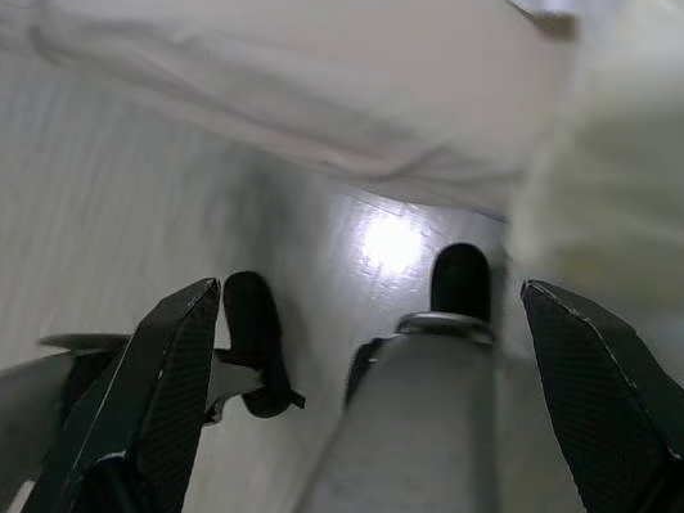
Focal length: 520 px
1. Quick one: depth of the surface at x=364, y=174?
Somewhere near 30.6 cm.
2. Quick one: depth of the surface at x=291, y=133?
Somewhere near 32.4 cm.
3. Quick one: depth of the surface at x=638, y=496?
Somewhere near 7.5 cm.
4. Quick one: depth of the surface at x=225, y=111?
Somewhere near 33.9 cm.
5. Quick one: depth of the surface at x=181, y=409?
Somewhere near 8.5 cm.
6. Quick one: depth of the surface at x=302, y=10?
Somewhere near 25.3 cm.
